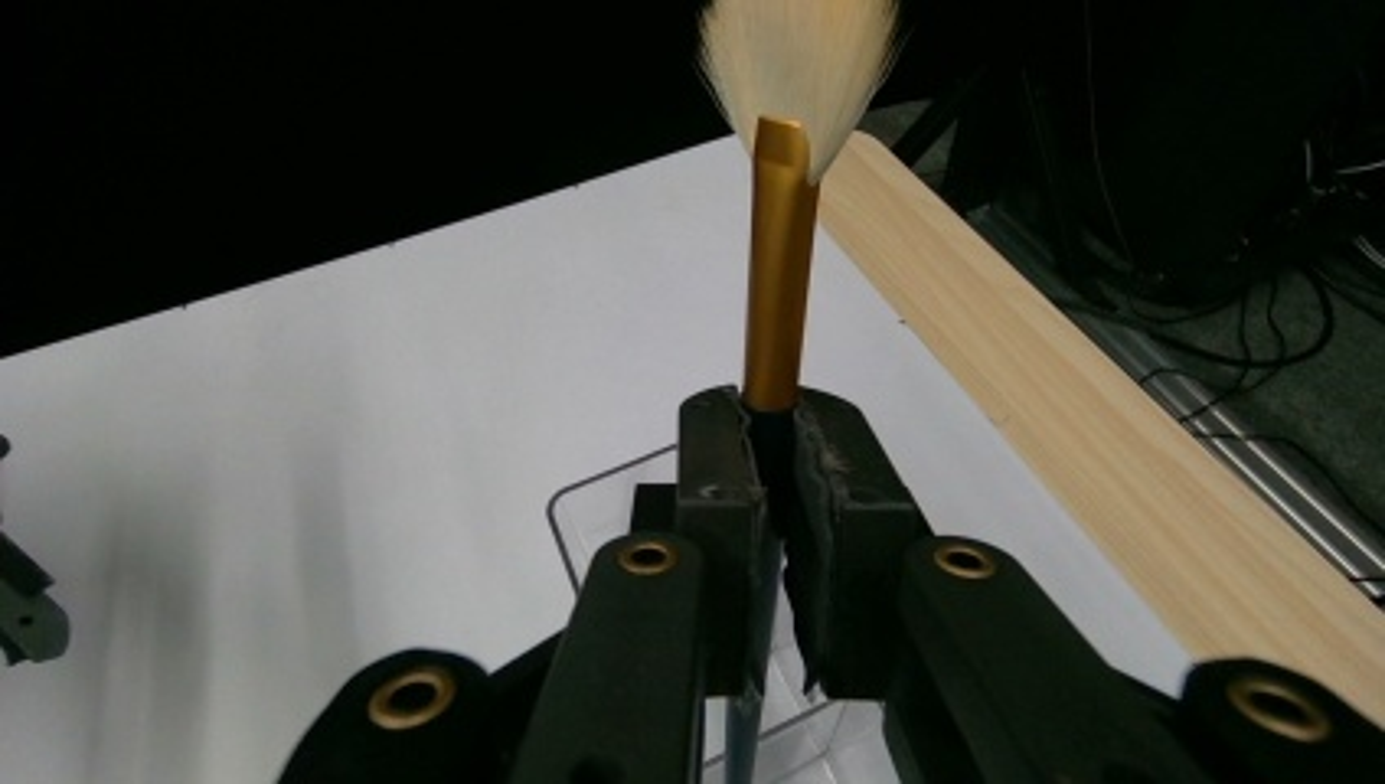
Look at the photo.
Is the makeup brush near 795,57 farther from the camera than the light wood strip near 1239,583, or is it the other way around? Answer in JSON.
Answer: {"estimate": "light wood strip"}
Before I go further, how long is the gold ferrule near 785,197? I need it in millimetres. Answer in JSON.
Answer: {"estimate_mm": 37}
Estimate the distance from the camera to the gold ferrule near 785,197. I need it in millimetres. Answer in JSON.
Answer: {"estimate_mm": 82}
